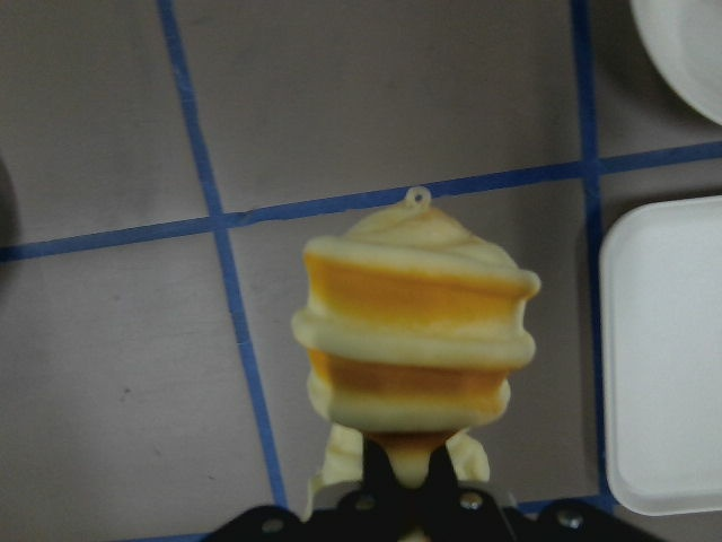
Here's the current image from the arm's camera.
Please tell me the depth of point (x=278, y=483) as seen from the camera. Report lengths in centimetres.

about 39.0 centimetres

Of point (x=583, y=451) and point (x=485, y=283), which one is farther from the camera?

point (x=583, y=451)

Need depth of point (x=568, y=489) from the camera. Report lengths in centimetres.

about 38.0 centimetres

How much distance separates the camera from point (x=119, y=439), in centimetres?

about 38.6 centimetres

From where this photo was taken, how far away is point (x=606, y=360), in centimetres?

about 35.2 centimetres

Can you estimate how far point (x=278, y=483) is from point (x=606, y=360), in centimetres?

about 25.2 centimetres

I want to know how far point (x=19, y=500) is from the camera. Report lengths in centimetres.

about 40.4 centimetres

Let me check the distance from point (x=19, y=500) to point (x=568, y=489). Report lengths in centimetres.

about 42.0 centimetres

